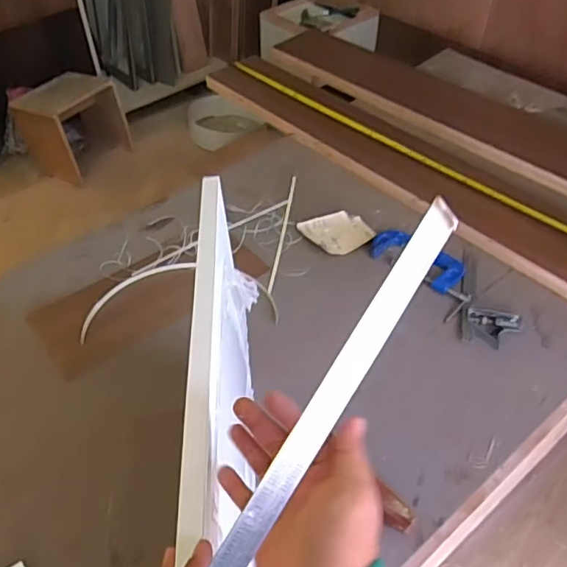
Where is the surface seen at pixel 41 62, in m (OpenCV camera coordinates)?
(-1.015, -0.914, 2.338)

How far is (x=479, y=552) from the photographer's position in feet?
4.271

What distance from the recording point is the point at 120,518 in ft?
2.669

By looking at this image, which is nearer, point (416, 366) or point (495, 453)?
point (495, 453)

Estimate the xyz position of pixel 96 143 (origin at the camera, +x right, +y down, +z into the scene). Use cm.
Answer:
(-84.3, -61.6, 247.7)

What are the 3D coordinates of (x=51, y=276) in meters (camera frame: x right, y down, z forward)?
(-0.500, -0.013, 1.148)

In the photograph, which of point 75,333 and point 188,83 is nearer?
point 75,333

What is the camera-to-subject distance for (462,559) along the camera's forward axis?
1295mm

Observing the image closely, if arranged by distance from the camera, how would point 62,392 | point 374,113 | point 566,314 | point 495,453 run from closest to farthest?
point 495,453, point 62,392, point 566,314, point 374,113

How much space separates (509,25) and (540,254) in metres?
1.111

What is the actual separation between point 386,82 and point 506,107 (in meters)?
0.391

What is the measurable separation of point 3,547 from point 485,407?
83.0 centimetres

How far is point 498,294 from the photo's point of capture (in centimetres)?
114.1

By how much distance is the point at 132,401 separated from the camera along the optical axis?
102.2 cm

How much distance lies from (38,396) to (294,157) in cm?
88.2

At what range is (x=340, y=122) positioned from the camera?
5.051ft

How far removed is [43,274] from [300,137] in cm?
78.4

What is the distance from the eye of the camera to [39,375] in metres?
1.000

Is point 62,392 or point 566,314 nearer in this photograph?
point 62,392

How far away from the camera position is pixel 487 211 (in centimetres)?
131.8

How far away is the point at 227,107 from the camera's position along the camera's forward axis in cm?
267.3

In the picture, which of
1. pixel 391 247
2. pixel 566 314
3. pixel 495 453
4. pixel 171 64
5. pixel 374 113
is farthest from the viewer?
pixel 171 64

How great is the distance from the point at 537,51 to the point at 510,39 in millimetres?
108
